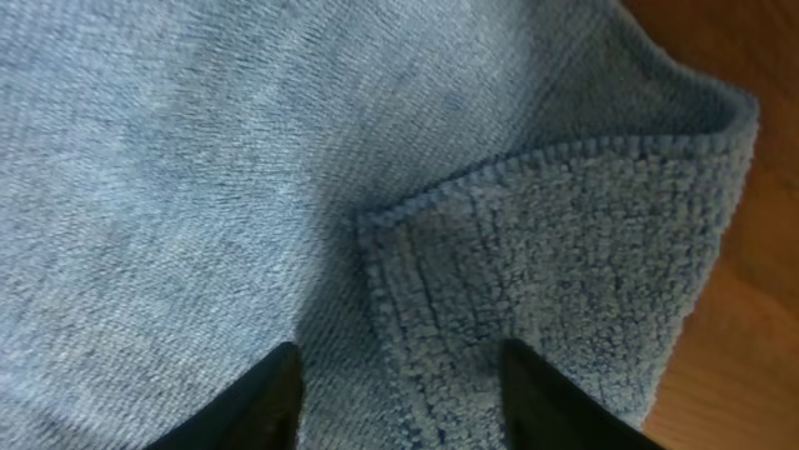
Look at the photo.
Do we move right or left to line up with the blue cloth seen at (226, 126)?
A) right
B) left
B) left
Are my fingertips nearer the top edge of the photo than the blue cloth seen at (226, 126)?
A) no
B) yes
A) no
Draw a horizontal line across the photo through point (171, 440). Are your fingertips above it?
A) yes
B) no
A) yes
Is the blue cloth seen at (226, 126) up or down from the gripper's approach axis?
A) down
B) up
B) up
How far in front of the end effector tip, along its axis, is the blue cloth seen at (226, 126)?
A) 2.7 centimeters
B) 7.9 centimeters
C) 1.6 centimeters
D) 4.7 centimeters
C) 1.6 centimeters
